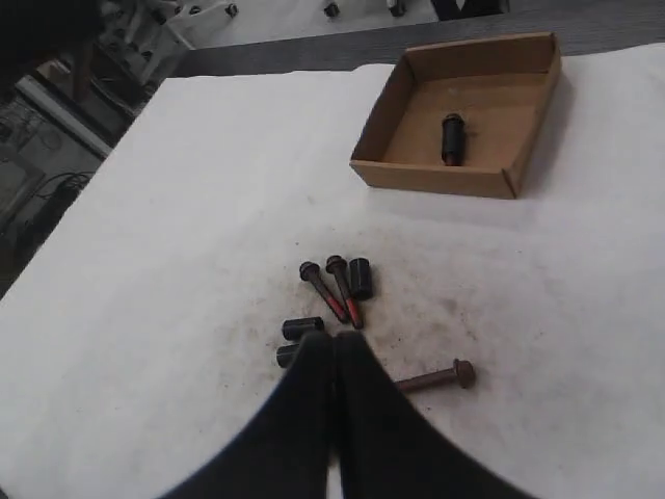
How wide must the gripper open to fit around the cardboard box in m? Digits only.
=> 0.165
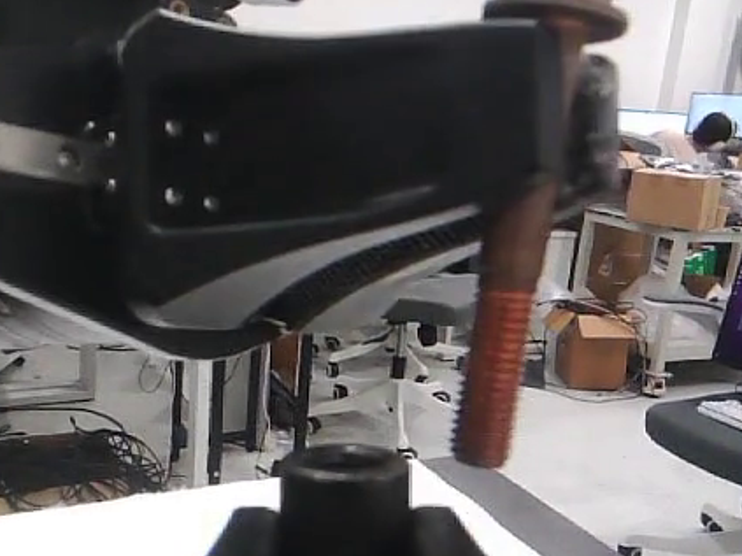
How wide must the gripper open to fit around the brown cardboard box at pixel [679, 200] in m? Digits only.
=> 0.204
